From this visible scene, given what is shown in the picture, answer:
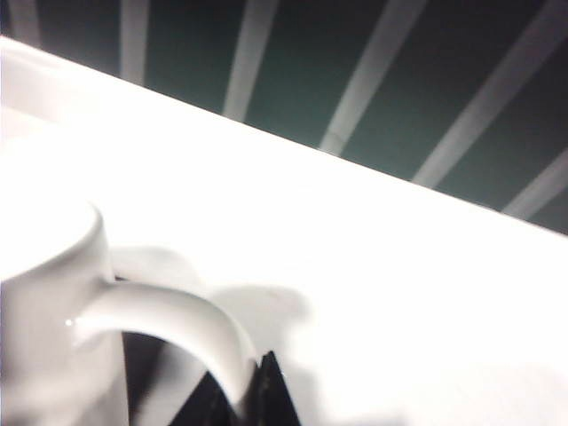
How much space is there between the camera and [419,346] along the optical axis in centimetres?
28.9

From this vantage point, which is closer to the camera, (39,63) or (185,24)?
(185,24)

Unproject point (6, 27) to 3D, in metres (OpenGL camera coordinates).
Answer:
(-0.200, 0.131, -0.283)

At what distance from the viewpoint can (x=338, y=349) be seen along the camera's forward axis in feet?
0.889

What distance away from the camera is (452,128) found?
11.01 inches

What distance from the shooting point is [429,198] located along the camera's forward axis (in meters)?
0.312

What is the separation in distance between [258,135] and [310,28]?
0.286 ft

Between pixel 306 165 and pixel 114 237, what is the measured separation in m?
0.146

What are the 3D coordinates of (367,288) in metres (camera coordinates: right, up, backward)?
(0.060, -0.059, -0.310)

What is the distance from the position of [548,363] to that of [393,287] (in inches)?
5.12

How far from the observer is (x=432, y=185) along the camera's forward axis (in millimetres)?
318

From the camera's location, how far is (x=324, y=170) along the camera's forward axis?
1.000 ft

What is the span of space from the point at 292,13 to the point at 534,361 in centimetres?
30.3

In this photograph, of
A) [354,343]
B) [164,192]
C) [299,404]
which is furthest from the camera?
[164,192]

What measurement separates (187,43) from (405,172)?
18.1 centimetres

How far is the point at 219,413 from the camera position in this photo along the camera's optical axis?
0.077 m

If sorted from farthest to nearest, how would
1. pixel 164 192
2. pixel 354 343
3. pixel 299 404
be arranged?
pixel 164 192 → pixel 354 343 → pixel 299 404

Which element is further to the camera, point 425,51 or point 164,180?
point 164,180

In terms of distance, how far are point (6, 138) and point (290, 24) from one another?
0.233m

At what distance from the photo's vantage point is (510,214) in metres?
0.329

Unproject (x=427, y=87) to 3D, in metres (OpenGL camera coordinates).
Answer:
(0.088, 0.079, -0.257)

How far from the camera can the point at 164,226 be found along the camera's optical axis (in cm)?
29.7

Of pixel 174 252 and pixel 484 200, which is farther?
pixel 484 200
